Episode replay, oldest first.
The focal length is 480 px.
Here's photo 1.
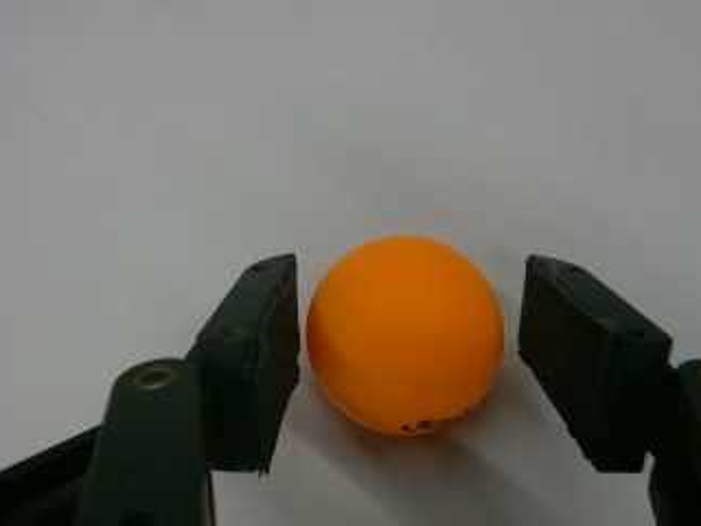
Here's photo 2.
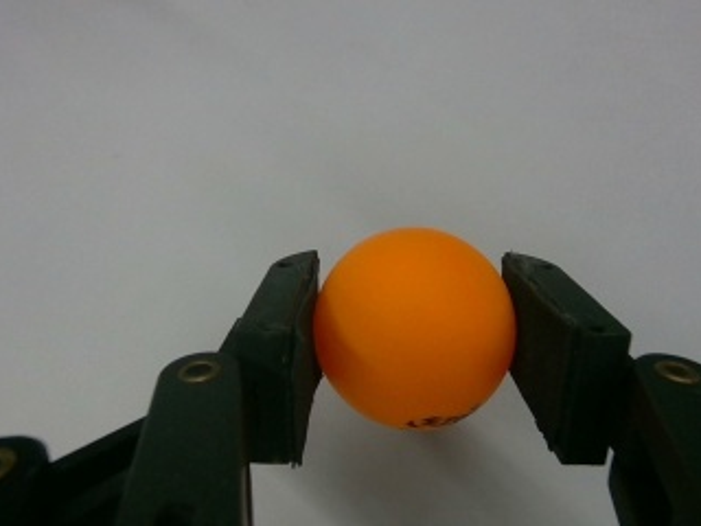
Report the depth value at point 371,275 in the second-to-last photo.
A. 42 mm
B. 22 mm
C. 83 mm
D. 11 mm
C.
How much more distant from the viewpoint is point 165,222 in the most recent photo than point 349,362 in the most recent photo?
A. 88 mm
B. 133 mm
A.
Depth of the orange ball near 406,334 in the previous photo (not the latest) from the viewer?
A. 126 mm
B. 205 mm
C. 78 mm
C.
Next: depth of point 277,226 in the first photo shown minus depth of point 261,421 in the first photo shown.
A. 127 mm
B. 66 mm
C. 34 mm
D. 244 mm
B.
